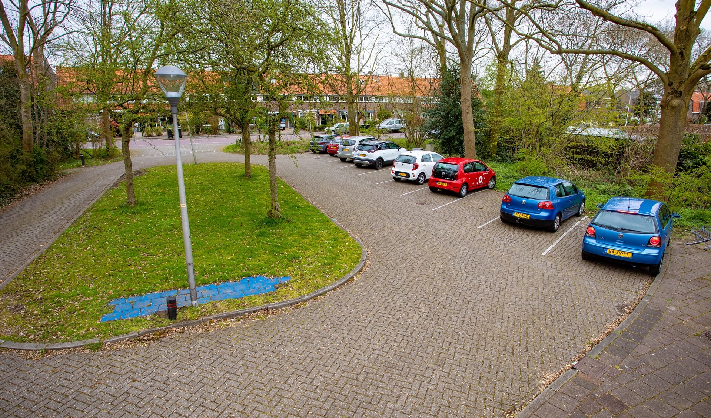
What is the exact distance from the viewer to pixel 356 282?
755 centimetres

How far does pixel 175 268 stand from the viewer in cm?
774

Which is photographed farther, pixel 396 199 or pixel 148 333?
pixel 396 199

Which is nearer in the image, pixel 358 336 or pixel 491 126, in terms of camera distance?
pixel 358 336

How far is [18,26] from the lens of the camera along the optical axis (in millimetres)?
15969

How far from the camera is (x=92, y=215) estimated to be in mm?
11430

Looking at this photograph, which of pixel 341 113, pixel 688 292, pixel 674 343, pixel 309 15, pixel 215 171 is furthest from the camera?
pixel 341 113

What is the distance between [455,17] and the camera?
57.3 feet

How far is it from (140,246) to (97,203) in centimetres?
578

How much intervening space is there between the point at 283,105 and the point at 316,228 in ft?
11.8

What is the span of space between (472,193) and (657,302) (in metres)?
9.14

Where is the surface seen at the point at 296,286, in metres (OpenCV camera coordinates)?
(-1.20, 1.57, 7.20)

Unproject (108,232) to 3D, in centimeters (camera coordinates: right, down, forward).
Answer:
(-684, 66, 981)

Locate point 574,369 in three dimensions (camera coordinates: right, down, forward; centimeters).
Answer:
(303, 223, 491)

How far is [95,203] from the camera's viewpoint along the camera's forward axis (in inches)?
512

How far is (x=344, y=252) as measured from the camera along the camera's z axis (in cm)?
892

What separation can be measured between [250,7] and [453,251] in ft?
27.2

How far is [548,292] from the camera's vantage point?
23.3 feet

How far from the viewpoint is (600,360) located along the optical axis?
16.7 feet

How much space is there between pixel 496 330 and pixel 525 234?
5.70 m

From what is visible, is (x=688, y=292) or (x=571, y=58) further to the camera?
(x=571, y=58)

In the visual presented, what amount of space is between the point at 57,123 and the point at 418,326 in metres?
11.7

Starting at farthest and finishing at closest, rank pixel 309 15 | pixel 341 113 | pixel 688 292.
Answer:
pixel 341 113
pixel 309 15
pixel 688 292
